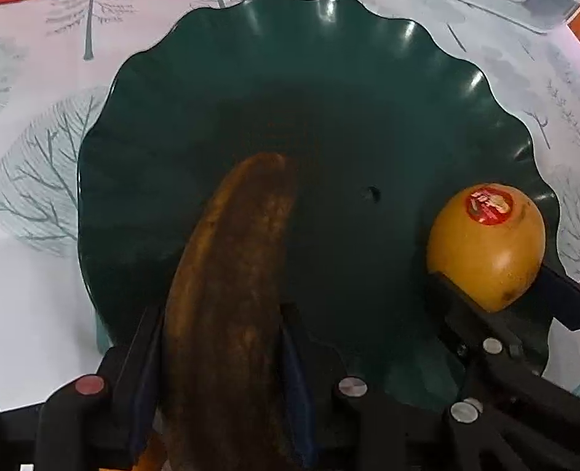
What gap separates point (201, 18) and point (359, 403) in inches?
7.01

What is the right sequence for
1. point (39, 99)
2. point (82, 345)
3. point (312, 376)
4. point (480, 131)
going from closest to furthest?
point (312, 376), point (82, 345), point (39, 99), point (480, 131)

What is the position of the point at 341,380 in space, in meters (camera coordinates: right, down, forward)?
(0.013, 0.034, 0.084)

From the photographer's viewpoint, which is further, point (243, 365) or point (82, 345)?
point (82, 345)

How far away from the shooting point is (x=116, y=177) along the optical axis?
132 millimetres

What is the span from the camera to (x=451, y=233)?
14.0 centimetres

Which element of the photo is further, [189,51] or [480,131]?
[480,131]

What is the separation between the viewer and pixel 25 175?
14.2 cm

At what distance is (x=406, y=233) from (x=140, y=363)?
0.427ft

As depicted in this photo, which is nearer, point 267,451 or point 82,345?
point 267,451

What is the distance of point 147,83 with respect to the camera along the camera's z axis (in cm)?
14.9

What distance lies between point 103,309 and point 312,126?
0.12m

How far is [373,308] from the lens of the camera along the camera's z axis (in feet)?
0.52

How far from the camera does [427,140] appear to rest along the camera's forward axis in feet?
0.64

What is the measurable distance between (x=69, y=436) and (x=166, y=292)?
73 mm

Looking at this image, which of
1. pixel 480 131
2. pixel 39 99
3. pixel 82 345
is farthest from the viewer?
pixel 480 131

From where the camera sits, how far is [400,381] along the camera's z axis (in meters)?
0.15

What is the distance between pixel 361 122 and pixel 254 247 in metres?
0.11

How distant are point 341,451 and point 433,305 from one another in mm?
87

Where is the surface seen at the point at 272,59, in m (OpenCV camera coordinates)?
(-0.006, -0.091, 0.183)

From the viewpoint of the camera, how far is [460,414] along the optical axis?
0.07m

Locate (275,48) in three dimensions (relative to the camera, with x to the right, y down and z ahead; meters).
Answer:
(-0.004, -0.098, 0.184)

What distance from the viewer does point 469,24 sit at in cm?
27.4
